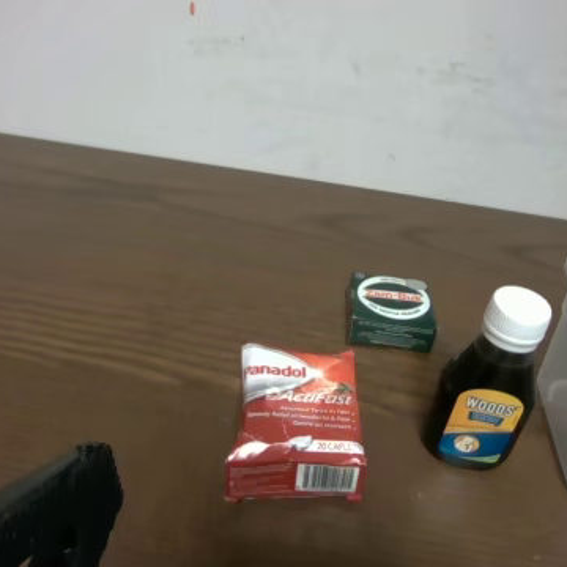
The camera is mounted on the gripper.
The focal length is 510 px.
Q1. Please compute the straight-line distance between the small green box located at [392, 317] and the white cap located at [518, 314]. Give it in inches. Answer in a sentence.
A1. The segment joining the small green box located at [392, 317] and the white cap located at [518, 314] has a length of 5.4 inches.

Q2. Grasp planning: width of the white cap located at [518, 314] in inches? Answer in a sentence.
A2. The width across the white cap located at [518, 314] works out to 1.1 inches.

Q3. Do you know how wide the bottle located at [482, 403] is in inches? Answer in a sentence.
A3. A grasp on the bottle located at [482, 403] requires a jaw opening of about 1.8 inches.

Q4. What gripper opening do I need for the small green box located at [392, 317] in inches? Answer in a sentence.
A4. The true width of the small green box located at [392, 317] is 2.5 inches.

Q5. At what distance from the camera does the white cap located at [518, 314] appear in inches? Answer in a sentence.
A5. The camera sees the white cap located at [518, 314] at a depth of 9.4 inches.

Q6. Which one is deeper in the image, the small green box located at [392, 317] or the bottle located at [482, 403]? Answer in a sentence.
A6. Seen from the camera, of the bottle located at [482, 403] and the small green box located at [392, 317] the further one is the small green box.

